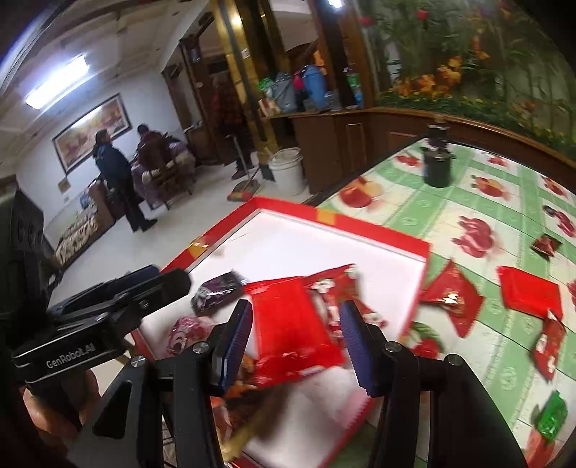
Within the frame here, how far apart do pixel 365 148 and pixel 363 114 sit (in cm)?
24.9

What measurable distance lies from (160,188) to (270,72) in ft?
6.772

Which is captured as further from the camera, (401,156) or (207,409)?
(401,156)

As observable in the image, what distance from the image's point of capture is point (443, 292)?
0.535 feet

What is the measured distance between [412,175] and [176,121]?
5.263m

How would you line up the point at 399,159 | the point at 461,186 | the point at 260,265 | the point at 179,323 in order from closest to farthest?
the point at 179,323 < the point at 260,265 < the point at 461,186 < the point at 399,159

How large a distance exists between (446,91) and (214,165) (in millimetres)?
3804

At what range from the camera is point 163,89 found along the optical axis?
10.856ft

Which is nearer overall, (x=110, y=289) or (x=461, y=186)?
(x=110, y=289)

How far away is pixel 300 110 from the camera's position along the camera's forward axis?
4.774 ft

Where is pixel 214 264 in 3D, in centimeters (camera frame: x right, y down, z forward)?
(-10.4, 2.2, 27.8)

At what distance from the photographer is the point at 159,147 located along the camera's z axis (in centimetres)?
231.0

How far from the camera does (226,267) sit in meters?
0.270

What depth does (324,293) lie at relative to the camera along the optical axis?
0.187 meters

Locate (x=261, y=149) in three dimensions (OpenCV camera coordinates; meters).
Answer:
(-0.341, -1.055, 2.197)

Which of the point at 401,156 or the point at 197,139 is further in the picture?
the point at 197,139

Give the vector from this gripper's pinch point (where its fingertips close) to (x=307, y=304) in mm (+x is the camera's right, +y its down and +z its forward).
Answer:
(10, 11, 55)

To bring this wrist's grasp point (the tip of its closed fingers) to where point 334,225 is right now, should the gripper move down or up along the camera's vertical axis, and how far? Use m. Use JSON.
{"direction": "up", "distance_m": 0.065}

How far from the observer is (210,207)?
2.330 metres

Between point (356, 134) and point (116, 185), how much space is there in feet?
8.960

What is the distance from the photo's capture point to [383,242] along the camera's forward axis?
0.244 m

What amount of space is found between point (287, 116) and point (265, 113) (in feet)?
1.075

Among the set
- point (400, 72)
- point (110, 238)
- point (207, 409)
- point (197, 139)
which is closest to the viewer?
point (207, 409)

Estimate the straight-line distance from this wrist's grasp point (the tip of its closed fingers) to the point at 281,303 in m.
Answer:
0.061

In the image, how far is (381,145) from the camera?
1.308m

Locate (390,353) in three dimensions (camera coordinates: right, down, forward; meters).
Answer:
(0.036, 0.039, 0.071)

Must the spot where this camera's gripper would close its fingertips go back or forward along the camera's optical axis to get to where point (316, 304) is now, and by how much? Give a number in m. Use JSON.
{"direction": "forward", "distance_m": 0.055}
